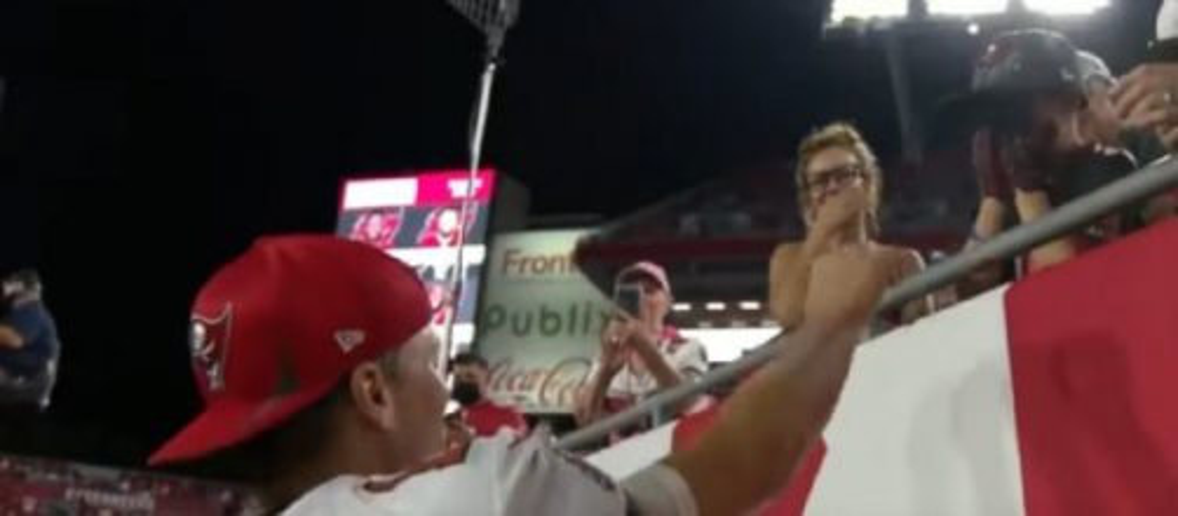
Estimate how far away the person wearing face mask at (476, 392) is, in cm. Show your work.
Endpoints: (460, 353), (517, 432)
Real size ~ 33.2 cm
Apparent size = sqrt((517 - 460)**2 + (432 - 353)**2) = 97 px
Focal length ~ 1730 px
Depth = focal length * real size / apparent size = 1730 * 33.2 / 97 = 592.1 cm
